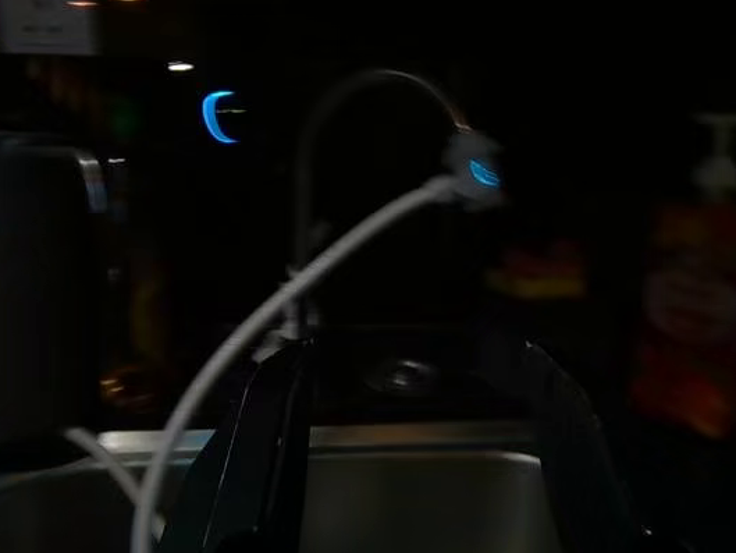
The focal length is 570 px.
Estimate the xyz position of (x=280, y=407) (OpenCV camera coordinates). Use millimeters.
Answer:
(-13, 19, 81)

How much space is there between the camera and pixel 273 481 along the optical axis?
7.0 cm

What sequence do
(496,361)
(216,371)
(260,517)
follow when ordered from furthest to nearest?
(496,361) > (216,371) > (260,517)

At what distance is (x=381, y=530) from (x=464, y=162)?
317 mm

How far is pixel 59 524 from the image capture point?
435 mm

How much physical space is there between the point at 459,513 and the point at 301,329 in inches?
8.32

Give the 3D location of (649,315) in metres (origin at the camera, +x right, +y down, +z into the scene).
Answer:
(0.243, 0.033, 0.482)

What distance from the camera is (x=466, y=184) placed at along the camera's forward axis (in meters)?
0.396

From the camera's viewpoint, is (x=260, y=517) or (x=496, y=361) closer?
(x=260, y=517)

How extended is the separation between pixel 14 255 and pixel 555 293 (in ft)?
1.436

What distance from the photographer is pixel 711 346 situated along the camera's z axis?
451 millimetres

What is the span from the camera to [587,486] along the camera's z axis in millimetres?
76

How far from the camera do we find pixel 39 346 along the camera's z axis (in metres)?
0.423

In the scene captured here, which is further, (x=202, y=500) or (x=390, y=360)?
(x=390, y=360)

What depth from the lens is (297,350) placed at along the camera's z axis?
0.106 metres

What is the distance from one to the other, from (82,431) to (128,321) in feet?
0.310

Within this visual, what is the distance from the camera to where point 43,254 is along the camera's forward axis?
1.346ft

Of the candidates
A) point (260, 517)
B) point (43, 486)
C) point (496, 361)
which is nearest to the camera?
point (260, 517)

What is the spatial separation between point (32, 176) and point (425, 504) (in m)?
0.400

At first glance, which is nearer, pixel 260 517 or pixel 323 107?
pixel 260 517

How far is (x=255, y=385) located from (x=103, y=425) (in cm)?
45.1

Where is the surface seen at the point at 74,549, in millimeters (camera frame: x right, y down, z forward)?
(-229, 212, 440)

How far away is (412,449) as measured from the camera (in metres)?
0.484
